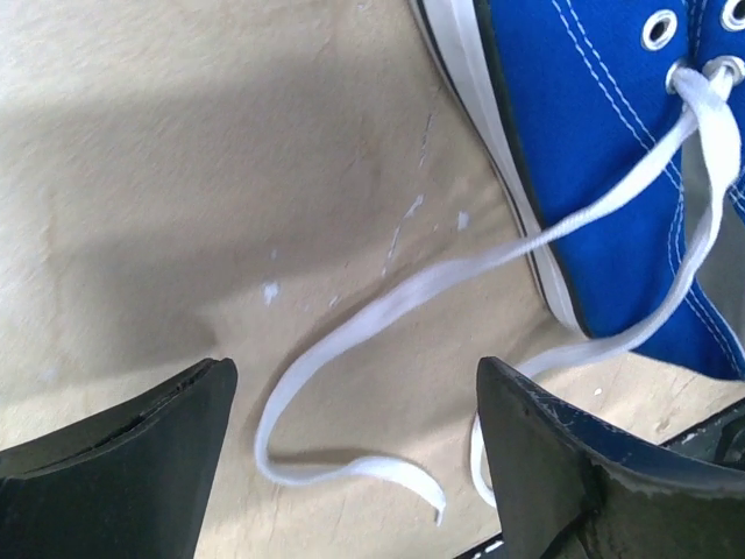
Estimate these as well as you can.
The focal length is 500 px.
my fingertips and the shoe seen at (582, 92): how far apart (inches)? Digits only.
3.9
